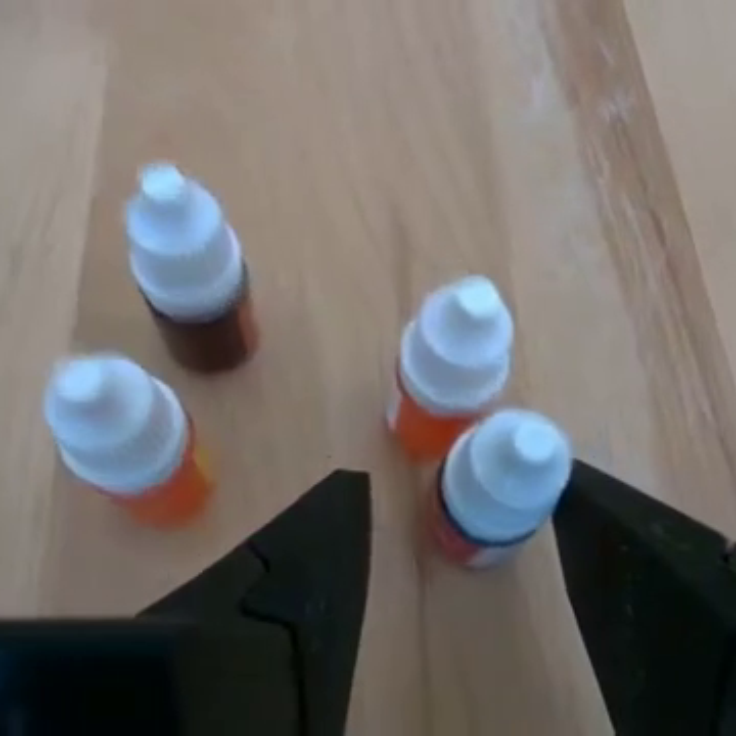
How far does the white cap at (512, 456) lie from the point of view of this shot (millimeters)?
Estimated at 82 millimeters.
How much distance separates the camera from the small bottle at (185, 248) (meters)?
0.100 meters from the camera.
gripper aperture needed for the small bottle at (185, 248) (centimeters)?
Roughly 1.7 centimeters.
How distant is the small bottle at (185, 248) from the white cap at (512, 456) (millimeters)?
About 58 millimeters apart.
